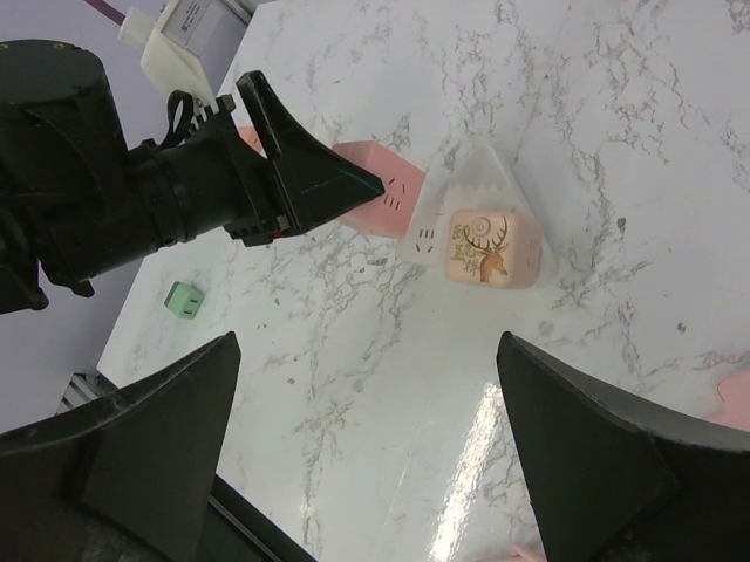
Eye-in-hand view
distance, fingertips to the deer-printed block seen at (493, 246)	21.1 cm
the pink socket block seen at (387, 216) horizontal side vs hand	right
the pink socket block seen at (387, 216) offset from fingertips along pointing direction	18.9 cm
